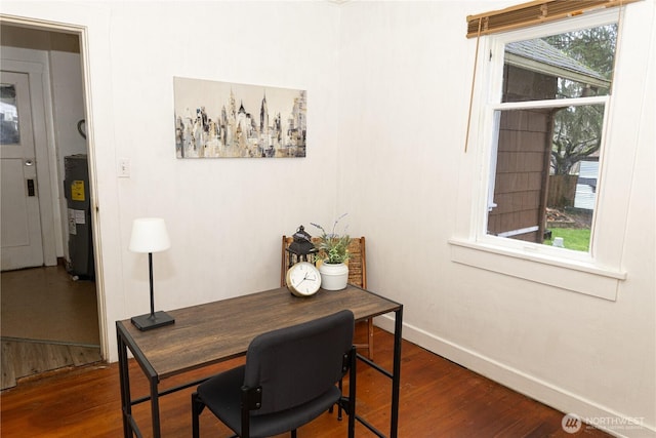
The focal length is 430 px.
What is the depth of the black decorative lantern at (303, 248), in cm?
233.8
